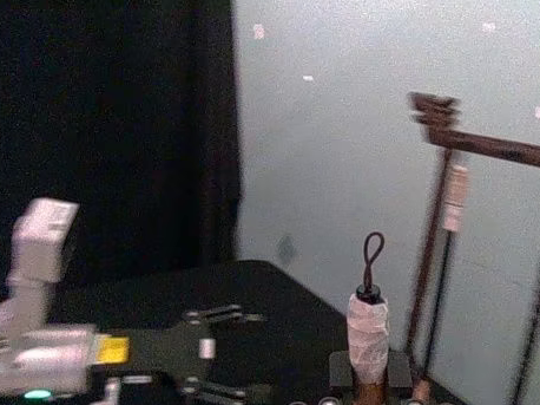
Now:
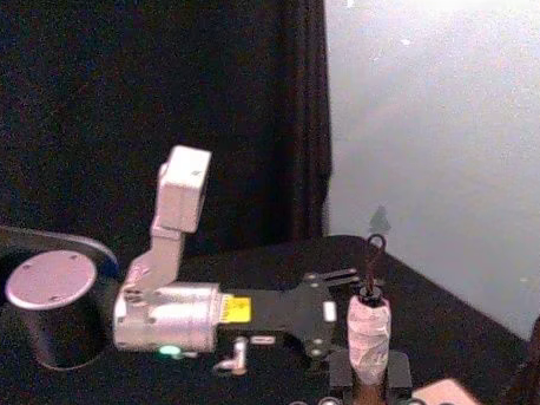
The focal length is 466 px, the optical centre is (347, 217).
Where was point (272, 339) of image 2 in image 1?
[150, 378]
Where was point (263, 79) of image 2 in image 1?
[171, 106]
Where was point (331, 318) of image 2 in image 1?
[208, 355]
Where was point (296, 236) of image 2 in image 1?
[206, 262]
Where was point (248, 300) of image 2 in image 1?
[125, 340]
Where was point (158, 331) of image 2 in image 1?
[23, 376]
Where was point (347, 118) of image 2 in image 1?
[256, 147]
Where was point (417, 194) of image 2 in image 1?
[319, 224]
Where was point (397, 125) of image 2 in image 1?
[301, 157]
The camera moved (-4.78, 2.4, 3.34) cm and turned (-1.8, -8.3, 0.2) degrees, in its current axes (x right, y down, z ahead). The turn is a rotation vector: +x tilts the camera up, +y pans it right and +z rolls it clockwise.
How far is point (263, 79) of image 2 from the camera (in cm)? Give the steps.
Same point in image 1: (171, 106)
Lens distortion: small
Corrected for the turn = (171, 106) rotated by (1.8, 8.3, -0.2) degrees = (243, 96)
Shift in x = 243 - 263 = -20 px
Pixels from centre = 243 - 347 = -104 px
Depth = (focal length · move right - pixels from centre · move ahead) / shift = (466 · (-4.78) - (-104) · 3.34) / (-20) = (-2227.48 - (-347.36)) / (-20) = -1880.12 / (-20) = 94.0 cm
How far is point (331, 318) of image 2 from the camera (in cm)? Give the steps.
Same point in image 1: (208, 355)
Lens distortion: small
Corrected for the turn = (208, 355) rotated by (1.8, 8.3, -0.2) degrees = (280, 336)
Shift in x = 280 - 331 = -51 px
Pixels from centre = 280 - 347 = -67 px
Depth = (focal length · move right - pixels from centre · move ahead) / shift = (466 · (-4.78) - (-67) · 3.34) / (-51) = (-2227.48 - (-223.78)) / (-51) = -2003.7 / (-51) = 39.3 cm
